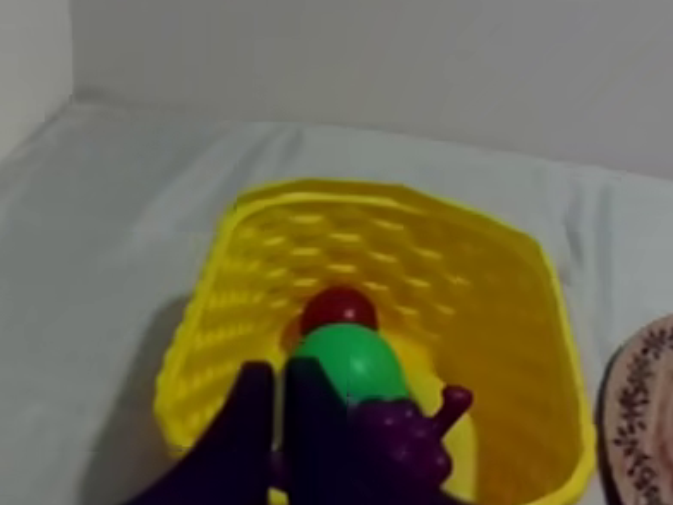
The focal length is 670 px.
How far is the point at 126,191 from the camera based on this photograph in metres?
0.600

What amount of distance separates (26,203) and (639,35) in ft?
2.197

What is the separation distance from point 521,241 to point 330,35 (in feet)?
1.330

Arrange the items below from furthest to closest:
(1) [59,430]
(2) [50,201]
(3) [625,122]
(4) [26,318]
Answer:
(3) [625,122] → (2) [50,201] → (4) [26,318] → (1) [59,430]

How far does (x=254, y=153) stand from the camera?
684mm

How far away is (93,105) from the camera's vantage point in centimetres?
75.8

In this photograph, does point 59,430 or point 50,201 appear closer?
point 59,430

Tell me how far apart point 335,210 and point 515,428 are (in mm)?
178

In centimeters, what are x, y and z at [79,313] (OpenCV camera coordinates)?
(-18.7, 4.6, 46.1)

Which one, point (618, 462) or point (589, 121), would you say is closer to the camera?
point (618, 462)

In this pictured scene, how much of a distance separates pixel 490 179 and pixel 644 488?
0.397 metres

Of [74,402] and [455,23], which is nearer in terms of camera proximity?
[74,402]

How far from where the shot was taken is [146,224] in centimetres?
56.1

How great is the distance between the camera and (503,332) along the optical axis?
39.8cm

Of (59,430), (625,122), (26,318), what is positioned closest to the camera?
(59,430)

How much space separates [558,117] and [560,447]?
526mm

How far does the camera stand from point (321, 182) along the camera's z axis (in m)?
0.423

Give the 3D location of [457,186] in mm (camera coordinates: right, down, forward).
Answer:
(125, -67, 677)

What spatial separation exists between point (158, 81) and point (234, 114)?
100mm

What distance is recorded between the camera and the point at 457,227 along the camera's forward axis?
42.0 cm

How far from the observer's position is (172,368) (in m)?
0.280

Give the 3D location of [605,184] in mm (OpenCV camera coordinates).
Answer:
(309, -75, 713)

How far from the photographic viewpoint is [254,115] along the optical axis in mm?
769
